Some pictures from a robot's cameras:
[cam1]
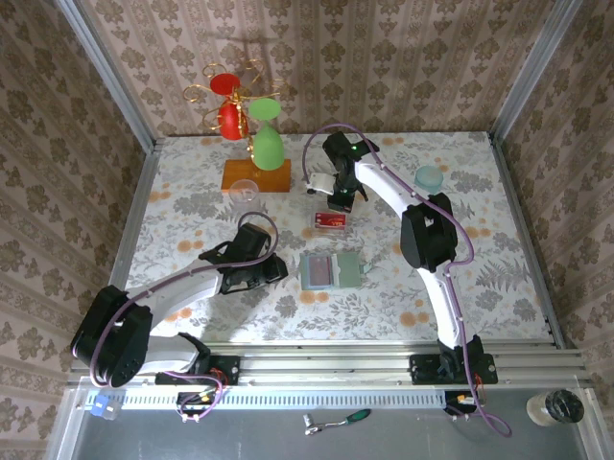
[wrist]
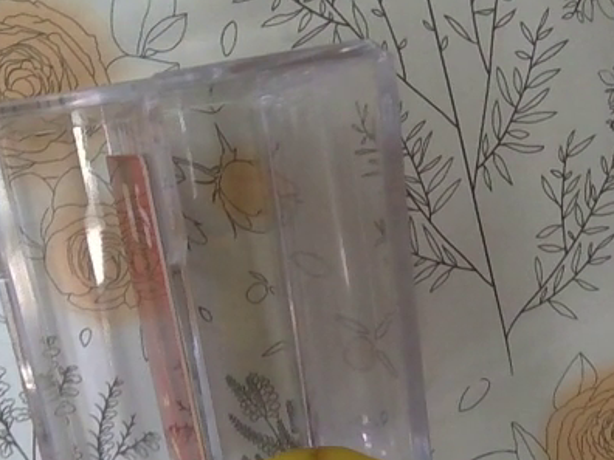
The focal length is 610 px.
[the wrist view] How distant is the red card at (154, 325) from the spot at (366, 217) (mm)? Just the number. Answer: 57
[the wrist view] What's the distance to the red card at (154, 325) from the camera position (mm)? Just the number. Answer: 145
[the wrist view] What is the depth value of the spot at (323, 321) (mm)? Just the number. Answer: 147
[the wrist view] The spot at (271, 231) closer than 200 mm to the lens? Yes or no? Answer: yes
